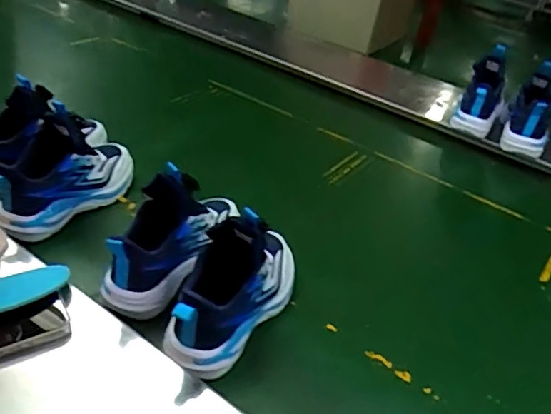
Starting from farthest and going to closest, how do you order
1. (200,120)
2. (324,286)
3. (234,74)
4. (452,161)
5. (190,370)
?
1. (234,74)
2. (452,161)
3. (200,120)
4. (324,286)
5. (190,370)

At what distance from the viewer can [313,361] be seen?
60.0cm

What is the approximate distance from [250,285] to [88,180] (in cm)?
31.1

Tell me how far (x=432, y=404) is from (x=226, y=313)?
24.2 cm

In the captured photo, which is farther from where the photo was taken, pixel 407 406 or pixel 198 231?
pixel 198 231

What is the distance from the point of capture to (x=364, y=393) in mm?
583

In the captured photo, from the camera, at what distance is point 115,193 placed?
770 millimetres

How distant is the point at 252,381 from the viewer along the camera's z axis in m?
0.565

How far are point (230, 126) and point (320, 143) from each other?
206 mm

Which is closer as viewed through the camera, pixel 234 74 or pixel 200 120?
pixel 200 120

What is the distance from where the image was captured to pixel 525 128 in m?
0.965

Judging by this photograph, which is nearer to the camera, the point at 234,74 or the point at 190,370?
the point at 190,370

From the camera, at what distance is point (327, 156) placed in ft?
3.611

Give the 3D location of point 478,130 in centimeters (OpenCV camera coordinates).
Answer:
(38.7, -14.5, 102.3)

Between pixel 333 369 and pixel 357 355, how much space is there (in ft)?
0.113

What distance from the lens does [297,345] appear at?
0.613 m

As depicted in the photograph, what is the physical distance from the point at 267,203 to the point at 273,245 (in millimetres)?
477

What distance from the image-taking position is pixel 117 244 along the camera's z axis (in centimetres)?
54.5

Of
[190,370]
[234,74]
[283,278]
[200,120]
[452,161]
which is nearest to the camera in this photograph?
[190,370]

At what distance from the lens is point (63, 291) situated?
0.577 m

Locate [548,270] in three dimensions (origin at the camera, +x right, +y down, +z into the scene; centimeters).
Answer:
(39.3, 9.1, 77.3)

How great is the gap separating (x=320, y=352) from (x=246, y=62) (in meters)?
0.787

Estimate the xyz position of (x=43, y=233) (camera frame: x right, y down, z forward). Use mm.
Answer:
(-294, 33, 678)
